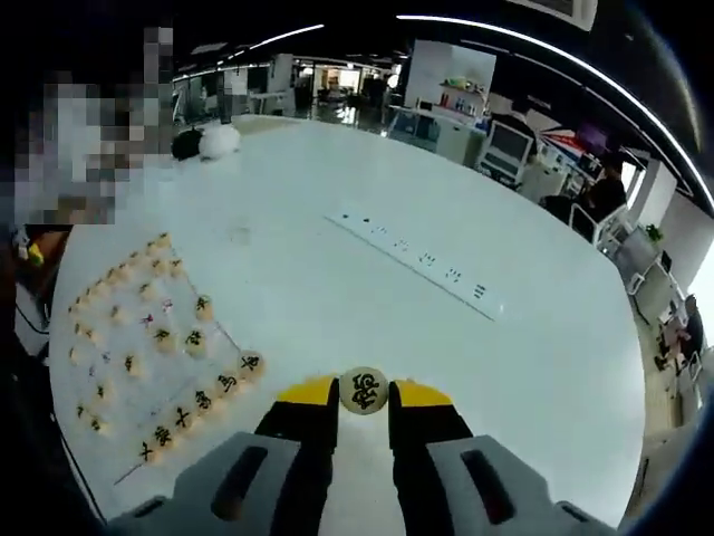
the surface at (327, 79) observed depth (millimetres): 4007
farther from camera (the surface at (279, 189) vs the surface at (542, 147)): surface at (542, 147)
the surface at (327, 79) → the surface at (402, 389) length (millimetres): 5896
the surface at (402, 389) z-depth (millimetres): 93
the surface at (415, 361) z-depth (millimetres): 210
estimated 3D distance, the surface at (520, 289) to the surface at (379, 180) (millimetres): 361
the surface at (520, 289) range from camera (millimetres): 299
